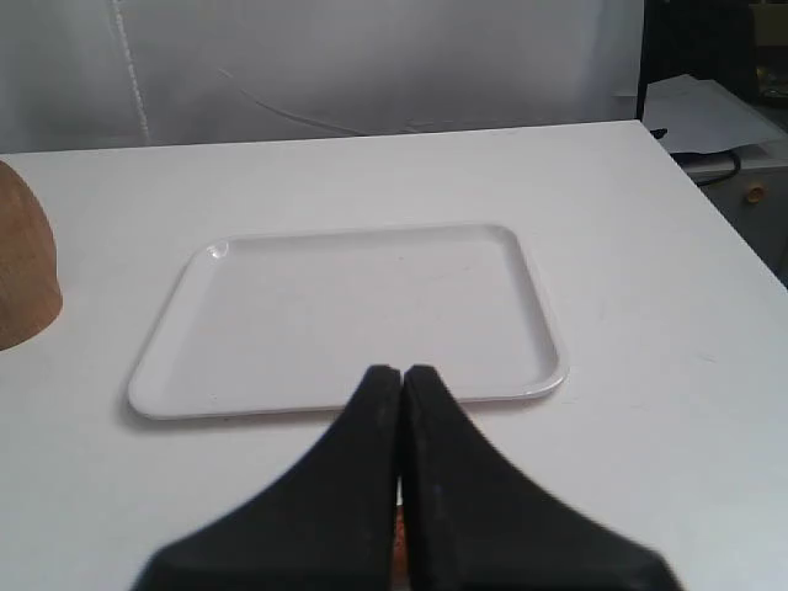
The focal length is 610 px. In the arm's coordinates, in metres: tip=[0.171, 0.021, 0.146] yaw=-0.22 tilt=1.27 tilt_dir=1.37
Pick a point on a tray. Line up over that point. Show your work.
Tray: pixel (358, 309)
Where the gripper would land: below the image
Offset right in the image ~ -0.034 m
Offset up in the image ~ 0.253 m
Image right, in the arm's axes = (cos(yaw), sin(yaw)) = (cos(-0.22), sin(-0.22)) = (0.976, -0.218)
Image up, in the arm's axes = (-sin(yaw), cos(yaw)) = (0.218, 0.976)
Move = offset right * image right + offset up * image up = -0.034 * (0.976, -0.218) + 0.253 * (0.218, 0.976) = (0.022, 0.254) m
New position = tip + move = (0.171, 0.021) + (0.022, 0.254) = (0.193, 0.275) m
Distance to move = sqrt(0.022**2 + 0.254**2) = 0.255 m
Lined up before moving (within 0.02 m)? 0.255 >= 0.02, so no
